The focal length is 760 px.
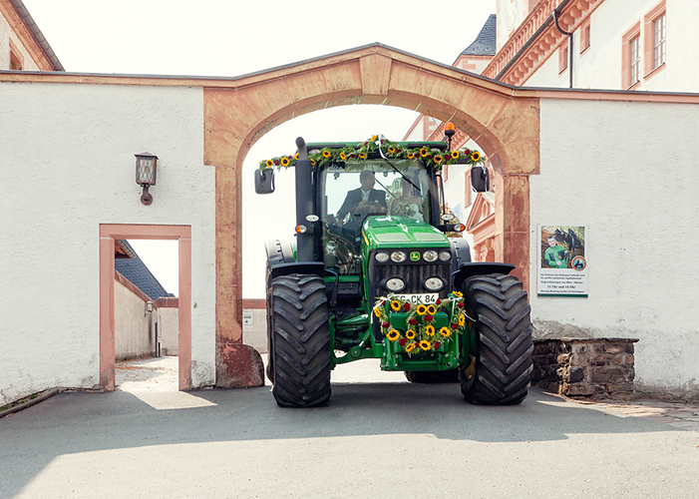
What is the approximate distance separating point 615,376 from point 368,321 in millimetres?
3009

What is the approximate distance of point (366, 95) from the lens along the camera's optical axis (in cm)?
1073

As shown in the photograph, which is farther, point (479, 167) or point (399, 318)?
point (479, 167)

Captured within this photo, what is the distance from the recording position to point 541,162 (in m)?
10.4

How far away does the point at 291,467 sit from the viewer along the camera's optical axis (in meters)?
4.70

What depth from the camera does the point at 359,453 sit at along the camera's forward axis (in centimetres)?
504

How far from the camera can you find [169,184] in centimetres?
977

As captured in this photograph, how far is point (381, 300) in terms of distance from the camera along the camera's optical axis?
6.64 m

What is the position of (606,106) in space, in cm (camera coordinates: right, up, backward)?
(357, 198, -1048)

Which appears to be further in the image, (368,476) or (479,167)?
(479,167)

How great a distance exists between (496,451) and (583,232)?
5976 millimetres

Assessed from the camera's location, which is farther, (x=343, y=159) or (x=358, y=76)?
(x=358, y=76)

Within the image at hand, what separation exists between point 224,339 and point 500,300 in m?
4.19

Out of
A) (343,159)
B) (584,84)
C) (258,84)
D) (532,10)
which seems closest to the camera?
(343,159)

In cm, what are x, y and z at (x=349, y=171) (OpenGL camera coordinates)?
(0, 85, -824)

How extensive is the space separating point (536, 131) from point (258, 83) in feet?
12.7

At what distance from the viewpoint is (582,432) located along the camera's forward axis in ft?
19.0

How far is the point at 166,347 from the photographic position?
26906mm

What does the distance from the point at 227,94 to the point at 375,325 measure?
4661 mm

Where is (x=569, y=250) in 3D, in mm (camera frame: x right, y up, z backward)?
(2998, -20, -10289)

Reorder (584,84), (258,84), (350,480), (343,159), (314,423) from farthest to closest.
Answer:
(584,84) > (258,84) > (343,159) > (314,423) > (350,480)

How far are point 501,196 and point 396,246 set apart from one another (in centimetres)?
416

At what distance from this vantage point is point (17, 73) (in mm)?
9562
